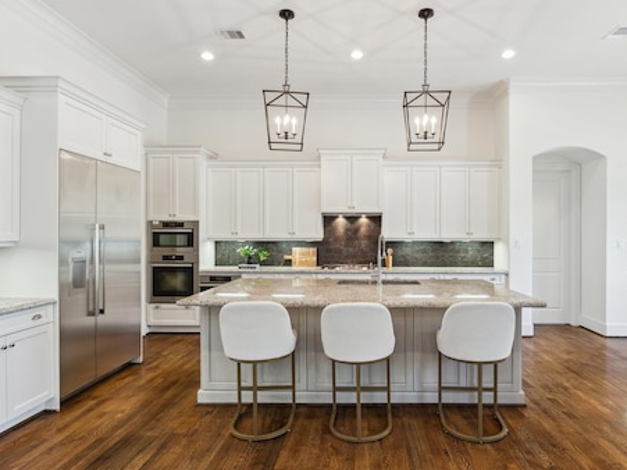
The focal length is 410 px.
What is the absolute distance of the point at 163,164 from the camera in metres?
6.03

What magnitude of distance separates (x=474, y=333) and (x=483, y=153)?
4.24 metres

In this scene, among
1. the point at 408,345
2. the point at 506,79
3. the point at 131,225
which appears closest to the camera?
the point at 408,345

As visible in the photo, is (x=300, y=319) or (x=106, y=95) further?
(x=106, y=95)

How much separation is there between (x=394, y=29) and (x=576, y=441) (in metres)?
4.03

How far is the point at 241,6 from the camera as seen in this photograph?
3900 millimetres

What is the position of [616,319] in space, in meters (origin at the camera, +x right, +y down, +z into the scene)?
(4.27, 1.19, 5.29)

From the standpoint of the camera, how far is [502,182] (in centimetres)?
569

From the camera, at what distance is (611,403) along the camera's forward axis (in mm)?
3263

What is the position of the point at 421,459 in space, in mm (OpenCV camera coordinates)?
(718, 1475, 2576)

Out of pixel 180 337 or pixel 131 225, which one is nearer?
pixel 131 225

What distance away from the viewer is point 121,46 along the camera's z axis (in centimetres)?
490

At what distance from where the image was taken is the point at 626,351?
4.68 meters

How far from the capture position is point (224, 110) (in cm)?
666

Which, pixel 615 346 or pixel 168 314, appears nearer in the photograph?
pixel 615 346

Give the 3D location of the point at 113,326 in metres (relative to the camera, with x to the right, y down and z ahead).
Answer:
(-1.98, 0.92, 4.25)

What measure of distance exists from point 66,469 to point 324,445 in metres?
1.64

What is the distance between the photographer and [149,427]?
10.6 feet

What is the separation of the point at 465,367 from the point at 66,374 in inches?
134

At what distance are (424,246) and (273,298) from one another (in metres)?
3.60

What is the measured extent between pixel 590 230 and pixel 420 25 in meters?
4.01

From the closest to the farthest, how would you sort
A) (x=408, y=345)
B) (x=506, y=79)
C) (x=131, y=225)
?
(x=408, y=345), (x=131, y=225), (x=506, y=79)

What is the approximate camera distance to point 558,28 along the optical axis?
4008 millimetres
